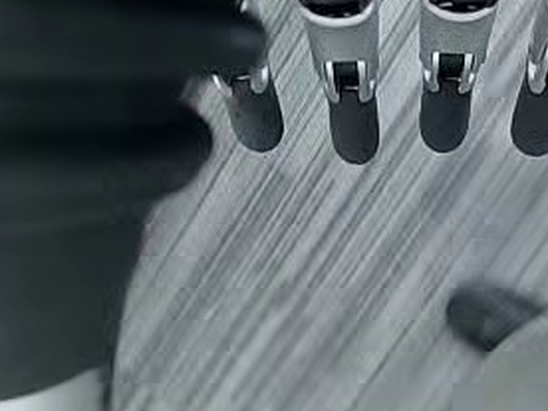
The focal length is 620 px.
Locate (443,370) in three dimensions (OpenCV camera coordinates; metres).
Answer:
(0.171, 0.165, 0.600)

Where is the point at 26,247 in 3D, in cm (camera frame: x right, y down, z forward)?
(-2.0, 0.4, 5.2)

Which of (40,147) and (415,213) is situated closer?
(40,147)

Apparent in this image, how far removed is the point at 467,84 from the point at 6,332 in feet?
0.46

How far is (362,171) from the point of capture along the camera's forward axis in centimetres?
65.9

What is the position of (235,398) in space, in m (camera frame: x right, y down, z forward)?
(-0.043, 0.210, 0.667)

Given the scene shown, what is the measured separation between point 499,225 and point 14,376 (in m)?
0.60

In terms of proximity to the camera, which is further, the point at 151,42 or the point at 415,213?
the point at 415,213

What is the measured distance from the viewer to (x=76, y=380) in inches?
2.43

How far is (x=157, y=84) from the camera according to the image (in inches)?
2.26

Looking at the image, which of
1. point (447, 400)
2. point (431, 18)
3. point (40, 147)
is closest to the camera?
point (40, 147)

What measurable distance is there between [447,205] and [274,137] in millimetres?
468

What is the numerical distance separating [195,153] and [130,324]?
2.268ft

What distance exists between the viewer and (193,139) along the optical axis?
63mm

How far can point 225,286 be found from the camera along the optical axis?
0.69 metres

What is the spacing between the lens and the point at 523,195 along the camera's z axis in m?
0.60

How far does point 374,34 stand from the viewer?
0.499ft

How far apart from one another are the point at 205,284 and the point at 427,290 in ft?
0.81

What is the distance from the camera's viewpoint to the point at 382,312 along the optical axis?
630 mm

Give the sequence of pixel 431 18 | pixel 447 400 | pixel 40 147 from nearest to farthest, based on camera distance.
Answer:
pixel 40 147 → pixel 431 18 → pixel 447 400

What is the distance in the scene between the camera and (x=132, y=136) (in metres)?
0.06

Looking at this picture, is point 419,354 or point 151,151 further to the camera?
point 419,354

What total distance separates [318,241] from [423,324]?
0.465 feet
